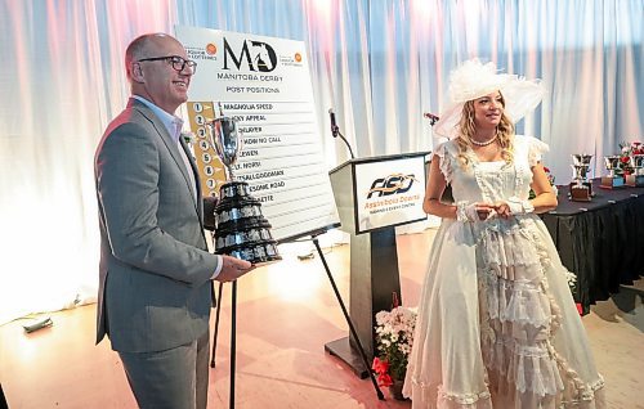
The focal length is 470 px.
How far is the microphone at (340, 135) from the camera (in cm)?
239.6
